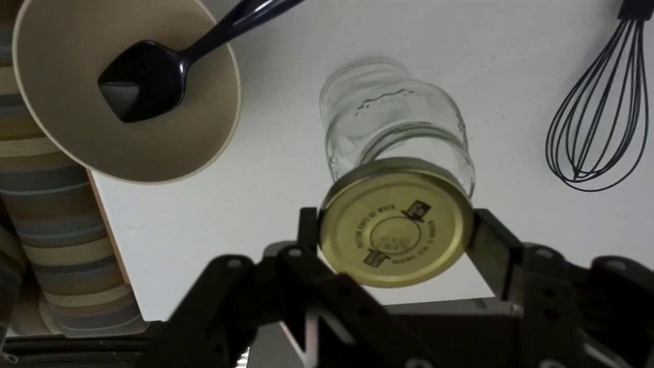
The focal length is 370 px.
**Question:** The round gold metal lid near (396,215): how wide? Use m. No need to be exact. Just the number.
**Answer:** 0.06

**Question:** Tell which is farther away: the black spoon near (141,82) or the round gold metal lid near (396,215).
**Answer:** black spoon

